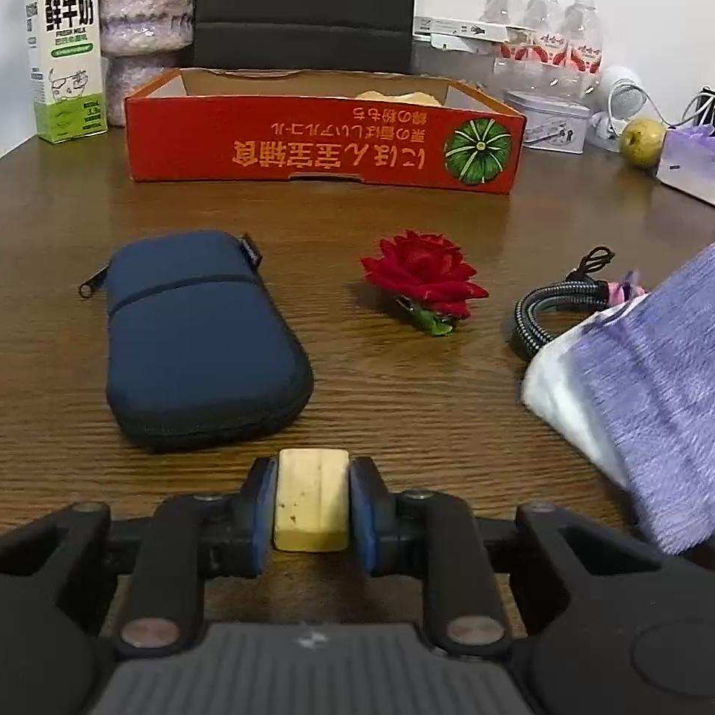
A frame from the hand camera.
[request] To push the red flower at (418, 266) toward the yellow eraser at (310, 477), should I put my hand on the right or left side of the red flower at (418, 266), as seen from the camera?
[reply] Right.
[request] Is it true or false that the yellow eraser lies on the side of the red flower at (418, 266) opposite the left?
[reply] False.
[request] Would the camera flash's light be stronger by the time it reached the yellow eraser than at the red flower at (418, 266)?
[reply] Yes.
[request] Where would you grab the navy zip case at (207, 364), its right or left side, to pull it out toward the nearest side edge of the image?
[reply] Left.
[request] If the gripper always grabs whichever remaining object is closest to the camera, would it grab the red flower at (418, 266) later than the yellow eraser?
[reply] Yes.
